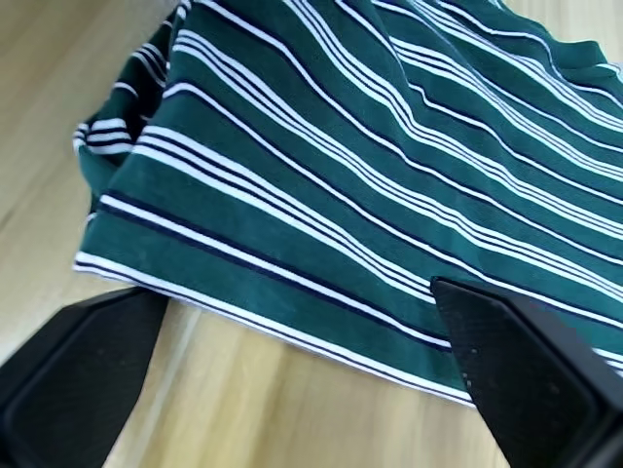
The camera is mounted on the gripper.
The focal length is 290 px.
depth reading for the striped fabric near <389, 165> ... 134 millimeters
range to pixel <6, 195> ... 85 millimeters
pixel <234, 165> camera distance ... 97 millimeters
pixel <384, 188> z-depth ... 130 millimeters
